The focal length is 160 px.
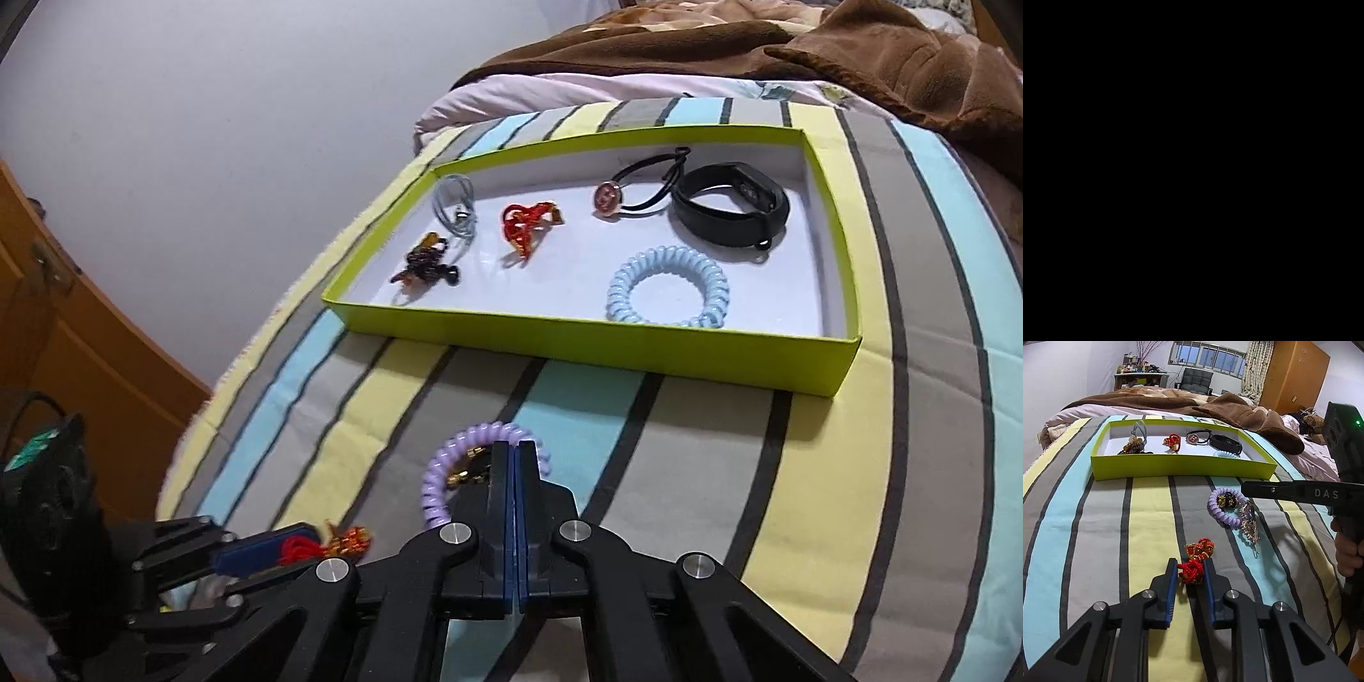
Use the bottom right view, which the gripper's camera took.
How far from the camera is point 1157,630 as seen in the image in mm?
85

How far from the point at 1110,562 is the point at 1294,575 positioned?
0.178 m

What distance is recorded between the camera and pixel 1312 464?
63.2 cm

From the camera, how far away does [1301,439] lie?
78.4 centimetres

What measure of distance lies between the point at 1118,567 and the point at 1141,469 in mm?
117

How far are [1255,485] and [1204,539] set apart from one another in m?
0.080

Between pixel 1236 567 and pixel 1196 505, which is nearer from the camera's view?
pixel 1236 567

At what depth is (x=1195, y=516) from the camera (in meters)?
0.164

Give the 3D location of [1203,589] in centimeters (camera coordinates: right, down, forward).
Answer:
(0.8, 6.0, 11.4)

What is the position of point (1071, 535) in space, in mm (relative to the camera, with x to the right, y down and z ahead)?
(-112, 20, 116)

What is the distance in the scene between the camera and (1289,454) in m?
0.602

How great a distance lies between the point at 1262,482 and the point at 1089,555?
18.0 cm

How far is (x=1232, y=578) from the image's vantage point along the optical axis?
12.3 cm

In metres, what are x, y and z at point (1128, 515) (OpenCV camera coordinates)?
(-0.062, 0.003, 0.147)

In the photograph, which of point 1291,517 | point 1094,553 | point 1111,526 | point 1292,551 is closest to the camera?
point 1094,553

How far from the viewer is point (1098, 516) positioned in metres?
0.138

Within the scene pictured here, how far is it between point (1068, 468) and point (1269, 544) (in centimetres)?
28.2

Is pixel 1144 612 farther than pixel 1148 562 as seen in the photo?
No

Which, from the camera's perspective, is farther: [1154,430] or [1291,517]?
[1154,430]

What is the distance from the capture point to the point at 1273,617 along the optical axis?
0.056 meters

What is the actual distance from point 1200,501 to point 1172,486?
40mm

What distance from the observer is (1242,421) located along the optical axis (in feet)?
2.028

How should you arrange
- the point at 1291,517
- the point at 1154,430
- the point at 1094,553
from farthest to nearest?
the point at 1154,430
the point at 1291,517
the point at 1094,553
